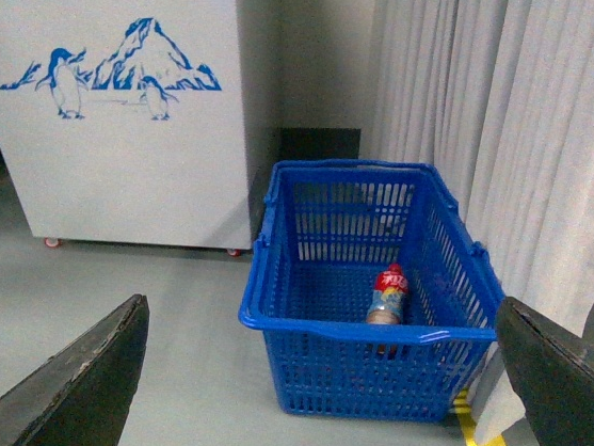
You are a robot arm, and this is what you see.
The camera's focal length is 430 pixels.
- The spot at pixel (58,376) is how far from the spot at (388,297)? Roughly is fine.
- 74 centimetres.
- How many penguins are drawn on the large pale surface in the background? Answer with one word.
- Three
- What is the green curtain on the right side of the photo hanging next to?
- The curtain is white, not green.
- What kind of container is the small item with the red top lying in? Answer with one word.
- Basket
